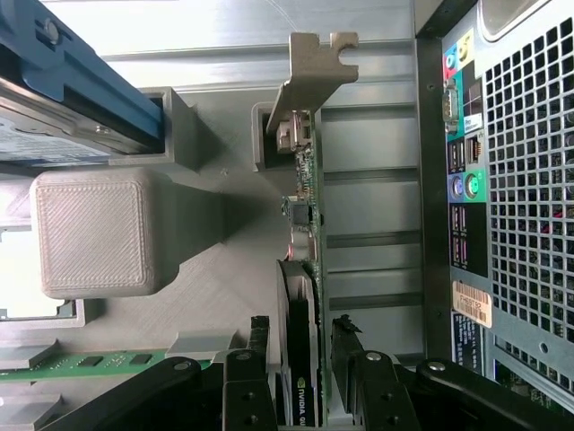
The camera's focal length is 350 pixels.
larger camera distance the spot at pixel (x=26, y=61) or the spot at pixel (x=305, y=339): the spot at pixel (x=305, y=339)
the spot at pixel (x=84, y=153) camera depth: 17.1 cm
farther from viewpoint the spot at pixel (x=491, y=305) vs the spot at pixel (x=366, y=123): the spot at pixel (x=366, y=123)
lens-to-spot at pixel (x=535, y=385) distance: 15.6 cm
